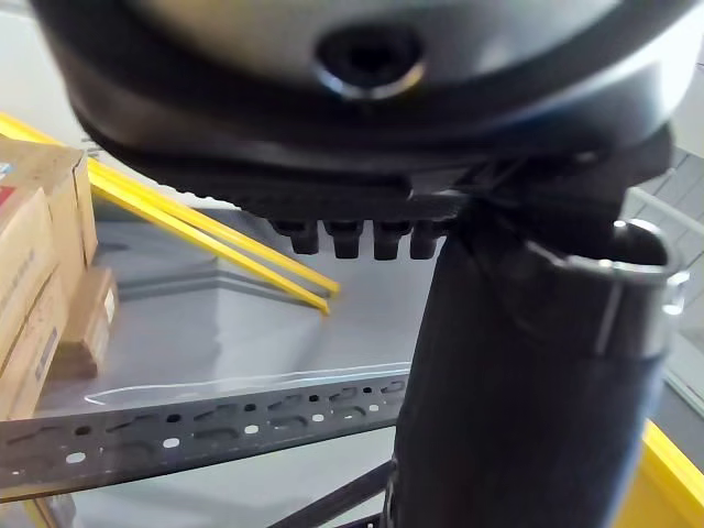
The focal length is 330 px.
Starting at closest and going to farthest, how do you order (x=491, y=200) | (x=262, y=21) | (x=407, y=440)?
(x=262, y=21), (x=491, y=200), (x=407, y=440)

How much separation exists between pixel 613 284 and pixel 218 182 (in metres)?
0.067

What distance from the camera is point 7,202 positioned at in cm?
56.7

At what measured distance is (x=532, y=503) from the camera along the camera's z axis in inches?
2.60

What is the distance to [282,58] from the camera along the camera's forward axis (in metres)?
0.044

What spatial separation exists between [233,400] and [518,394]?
30.3 centimetres

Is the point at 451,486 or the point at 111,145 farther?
the point at 451,486

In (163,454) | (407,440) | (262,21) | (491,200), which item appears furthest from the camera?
(163,454)

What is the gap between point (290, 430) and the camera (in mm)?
306

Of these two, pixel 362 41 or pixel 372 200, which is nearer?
pixel 362 41

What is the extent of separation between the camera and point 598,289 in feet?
0.175

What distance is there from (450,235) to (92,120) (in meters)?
0.067

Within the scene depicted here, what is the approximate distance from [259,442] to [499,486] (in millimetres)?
270

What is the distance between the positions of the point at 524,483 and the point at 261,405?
291mm

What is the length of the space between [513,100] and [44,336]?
91.9cm

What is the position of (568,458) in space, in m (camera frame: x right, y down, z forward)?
(0.038, 0.033, 0.062)

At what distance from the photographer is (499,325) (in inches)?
2.58

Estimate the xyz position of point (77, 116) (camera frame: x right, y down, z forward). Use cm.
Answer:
(-3.9, -2.2, 4.4)

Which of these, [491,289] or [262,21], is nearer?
[262,21]

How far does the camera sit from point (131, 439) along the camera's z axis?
0.263 m

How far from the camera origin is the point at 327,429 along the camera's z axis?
31.7 cm

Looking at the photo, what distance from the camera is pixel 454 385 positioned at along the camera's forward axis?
0.075m

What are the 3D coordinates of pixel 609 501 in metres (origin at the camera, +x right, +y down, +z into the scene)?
(0.044, 0.039, 0.058)
